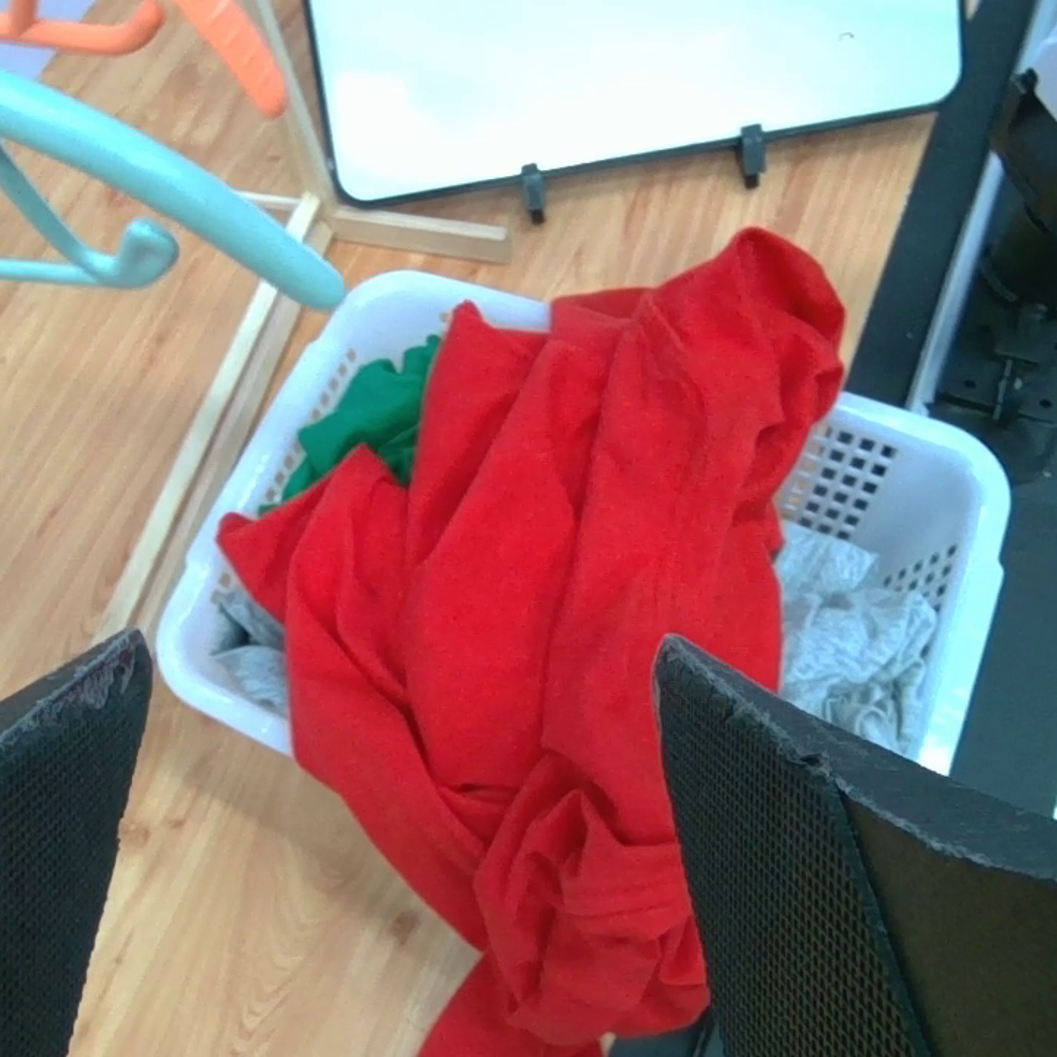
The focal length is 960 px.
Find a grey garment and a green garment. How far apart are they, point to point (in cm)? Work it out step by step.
Grey garment: at (250, 655), depth ≈ 46.6 cm
Green garment: at (373, 416), depth ≈ 48.7 cm
Offset across the image ≈ 13.3 cm
Depth offset = 48.7 - 46.6 = 2.1 cm
Total distance = √(offset across the image² + depth offset²) = √(13.3² + 2.1²) = 13.5 cm
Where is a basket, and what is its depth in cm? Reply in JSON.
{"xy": [896, 486], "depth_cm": 46.9}
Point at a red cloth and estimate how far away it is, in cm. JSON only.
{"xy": [479, 596], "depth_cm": 40.2}
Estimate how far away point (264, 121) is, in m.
0.75
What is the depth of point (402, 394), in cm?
48.9
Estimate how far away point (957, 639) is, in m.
0.40
